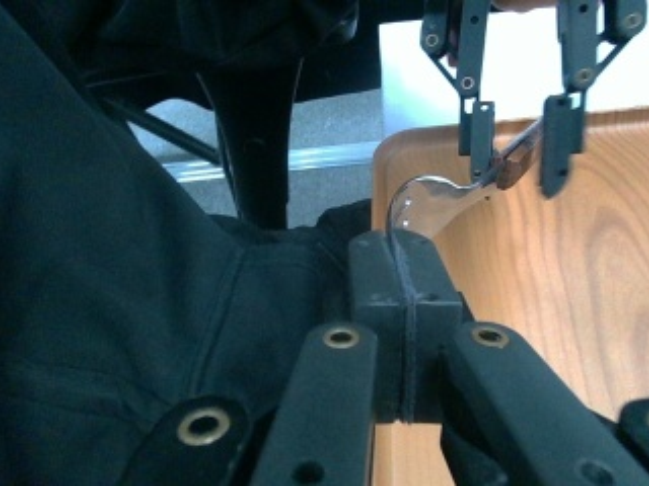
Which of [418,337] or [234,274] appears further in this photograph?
[234,274]

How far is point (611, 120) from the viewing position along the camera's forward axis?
31.5 centimetres

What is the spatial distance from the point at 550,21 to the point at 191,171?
1.663 metres

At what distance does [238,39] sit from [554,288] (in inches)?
11.79

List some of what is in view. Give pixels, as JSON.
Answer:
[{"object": "metal bowl", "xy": [426, 197]}]

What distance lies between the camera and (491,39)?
43.4 centimetres

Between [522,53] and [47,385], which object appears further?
[522,53]

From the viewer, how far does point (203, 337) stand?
0.809 ft

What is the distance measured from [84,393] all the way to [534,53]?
44.1 centimetres

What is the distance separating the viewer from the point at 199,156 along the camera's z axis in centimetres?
184.4

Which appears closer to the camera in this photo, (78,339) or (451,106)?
(78,339)

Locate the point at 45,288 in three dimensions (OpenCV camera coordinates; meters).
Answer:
(-0.118, 0.019, 0.193)

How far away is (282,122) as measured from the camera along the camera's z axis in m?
0.506

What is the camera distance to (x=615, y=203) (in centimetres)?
27.0

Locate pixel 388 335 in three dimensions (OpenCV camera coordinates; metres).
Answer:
(0.012, 0.017, 0.082)

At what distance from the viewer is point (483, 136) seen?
0.181 metres

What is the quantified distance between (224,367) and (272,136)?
0.340 meters

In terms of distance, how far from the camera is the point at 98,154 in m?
0.231
